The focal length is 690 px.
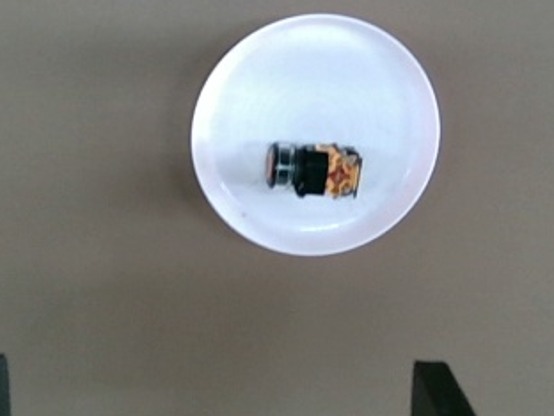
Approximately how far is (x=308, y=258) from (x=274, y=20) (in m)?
0.192

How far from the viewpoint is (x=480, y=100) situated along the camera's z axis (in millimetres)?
525

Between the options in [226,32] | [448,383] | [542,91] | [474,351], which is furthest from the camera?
[474,351]

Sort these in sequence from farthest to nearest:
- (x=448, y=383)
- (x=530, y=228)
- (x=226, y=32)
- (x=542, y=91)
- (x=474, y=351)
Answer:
1. (x=474, y=351)
2. (x=530, y=228)
3. (x=542, y=91)
4. (x=226, y=32)
5. (x=448, y=383)

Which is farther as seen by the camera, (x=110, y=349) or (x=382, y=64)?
(x=110, y=349)

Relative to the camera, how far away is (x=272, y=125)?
517 millimetres

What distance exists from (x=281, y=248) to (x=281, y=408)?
0.510ft

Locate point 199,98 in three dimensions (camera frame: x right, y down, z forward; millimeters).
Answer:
(-56, -79, 487)

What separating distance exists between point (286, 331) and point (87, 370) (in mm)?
167

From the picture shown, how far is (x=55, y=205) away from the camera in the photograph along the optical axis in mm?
527

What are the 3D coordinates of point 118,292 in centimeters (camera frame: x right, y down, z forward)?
(-12.7, 6.6, 55.8)

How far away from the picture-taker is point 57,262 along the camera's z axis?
54.4cm

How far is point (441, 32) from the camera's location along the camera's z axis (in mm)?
504

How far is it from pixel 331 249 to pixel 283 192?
2.27 inches

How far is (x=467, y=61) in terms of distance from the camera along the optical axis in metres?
0.513

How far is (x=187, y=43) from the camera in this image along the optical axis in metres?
0.490

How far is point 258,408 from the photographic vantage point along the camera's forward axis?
0.607 metres

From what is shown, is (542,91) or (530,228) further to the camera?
(530,228)

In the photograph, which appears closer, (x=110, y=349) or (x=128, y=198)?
(x=128, y=198)

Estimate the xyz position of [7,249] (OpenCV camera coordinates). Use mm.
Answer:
(-210, 32, 536)

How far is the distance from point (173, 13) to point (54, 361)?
0.986ft

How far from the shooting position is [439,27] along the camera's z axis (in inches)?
19.76

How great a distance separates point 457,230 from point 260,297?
0.168 m
